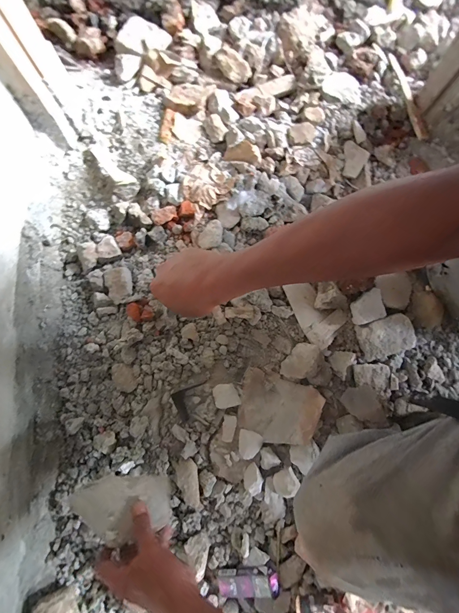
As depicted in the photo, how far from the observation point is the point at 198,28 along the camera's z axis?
79.0cm

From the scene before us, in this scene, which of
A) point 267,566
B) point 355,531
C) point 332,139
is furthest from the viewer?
point 332,139

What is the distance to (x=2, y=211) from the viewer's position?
0.541m

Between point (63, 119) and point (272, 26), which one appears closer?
point (63, 119)

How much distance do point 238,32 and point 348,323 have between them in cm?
77.8

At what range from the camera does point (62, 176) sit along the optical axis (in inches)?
26.64

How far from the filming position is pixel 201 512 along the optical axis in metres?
0.594

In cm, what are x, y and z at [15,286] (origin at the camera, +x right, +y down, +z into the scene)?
(-36.7, -3.3, 53.6)

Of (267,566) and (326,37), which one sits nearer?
(267,566)

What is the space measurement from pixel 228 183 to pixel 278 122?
0.669 feet

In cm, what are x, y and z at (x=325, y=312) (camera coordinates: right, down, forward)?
(20.4, 1.2, 66.7)

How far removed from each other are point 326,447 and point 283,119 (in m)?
0.709

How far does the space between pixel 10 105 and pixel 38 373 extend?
1.625 feet

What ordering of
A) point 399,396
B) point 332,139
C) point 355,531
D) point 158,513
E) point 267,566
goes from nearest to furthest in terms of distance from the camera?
point 355,531
point 158,513
point 267,566
point 399,396
point 332,139

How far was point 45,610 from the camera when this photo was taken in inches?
20.10

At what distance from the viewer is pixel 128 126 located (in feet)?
2.414

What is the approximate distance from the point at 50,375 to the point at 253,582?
52.6 centimetres

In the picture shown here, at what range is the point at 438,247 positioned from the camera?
0.257m

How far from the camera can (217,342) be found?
2.142 ft

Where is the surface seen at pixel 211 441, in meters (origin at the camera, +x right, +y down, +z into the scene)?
(-0.035, 0.267, 0.619)

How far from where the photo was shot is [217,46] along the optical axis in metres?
0.774

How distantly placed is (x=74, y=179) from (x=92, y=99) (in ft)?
0.720

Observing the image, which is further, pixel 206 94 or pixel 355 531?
pixel 206 94
